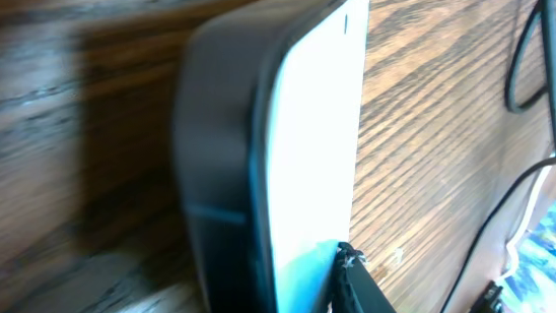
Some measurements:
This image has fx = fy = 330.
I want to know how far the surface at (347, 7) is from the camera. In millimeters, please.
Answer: around 75 millimeters
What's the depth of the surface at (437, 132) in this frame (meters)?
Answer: around 0.155 meters
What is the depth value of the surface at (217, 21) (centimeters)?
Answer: around 6.1 centimeters
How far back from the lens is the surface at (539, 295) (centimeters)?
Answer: around 91.5 centimeters
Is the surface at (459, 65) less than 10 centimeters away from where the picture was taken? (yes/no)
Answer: no
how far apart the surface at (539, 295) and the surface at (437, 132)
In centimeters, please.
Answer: around 109.6 centimeters
